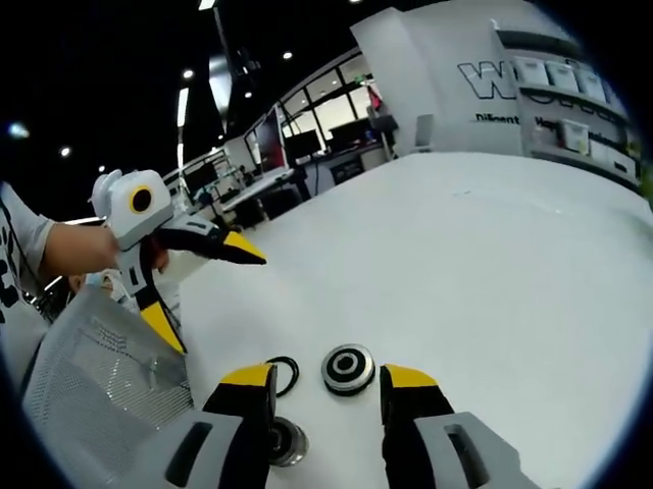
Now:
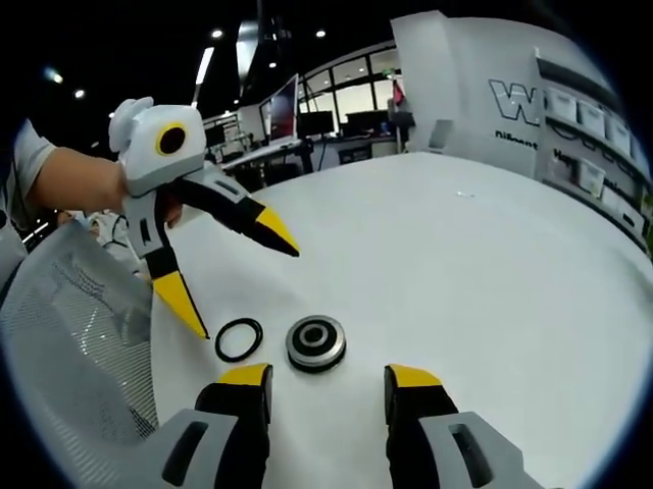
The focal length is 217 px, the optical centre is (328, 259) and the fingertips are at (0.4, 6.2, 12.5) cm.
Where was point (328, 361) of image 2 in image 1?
[361, 383]
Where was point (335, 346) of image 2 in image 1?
[365, 370]
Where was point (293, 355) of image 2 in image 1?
[329, 382]
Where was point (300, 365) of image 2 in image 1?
[336, 390]
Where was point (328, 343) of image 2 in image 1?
[358, 368]
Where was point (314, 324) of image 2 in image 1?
[344, 353]
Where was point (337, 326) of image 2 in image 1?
[364, 351]
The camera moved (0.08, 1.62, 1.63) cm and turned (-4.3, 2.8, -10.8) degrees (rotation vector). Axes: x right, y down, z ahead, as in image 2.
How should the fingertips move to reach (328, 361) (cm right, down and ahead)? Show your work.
Match in image 1: (361, 383)
Lens distortion: too large to triangulate
Depth by eye ≈ 12.8 cm
Right of the camera ≈ 0.0 cm
Down from the camera ≈ 6.5 cm
Offset = (right, down, depth) - fingertips = (0.0, 6.5, 12.8) - (0.4, 6.2, 12.5) = (-0.4, 0.3, 0.3) cm
Between the fingers? yes
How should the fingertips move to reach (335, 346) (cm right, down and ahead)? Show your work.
Match in image 1: (365, 370)
Lens distortion: small
With the camera's turn undone = (365, 370) rotated by (4.3, -2.8, 10.8) degrees = (334, 354)
Parallax in y = 354 - 346 = 8 px, too small to triangulate
Depth by eye ≈ 13.4 cm
Right of the camera ≈ 0.4 cm
Down from the camera ≈ 5.8 cm
Offset = (right, down, depth) - fingertips = (0.4, 5.8, 13.4) - (0.4, 6.2, 12.5) = (0.0, -0.4, 0.9) cm
Between the fingers? maybe
